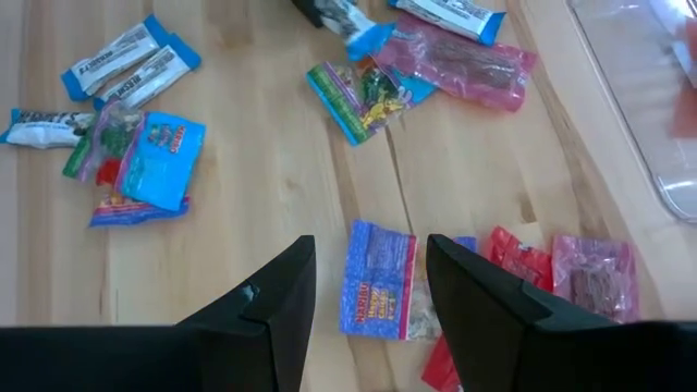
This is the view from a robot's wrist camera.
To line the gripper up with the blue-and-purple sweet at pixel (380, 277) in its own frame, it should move 1.1 cm to the right and 7.7 cm down.
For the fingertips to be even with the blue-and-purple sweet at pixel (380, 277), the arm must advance 10.5 cm.
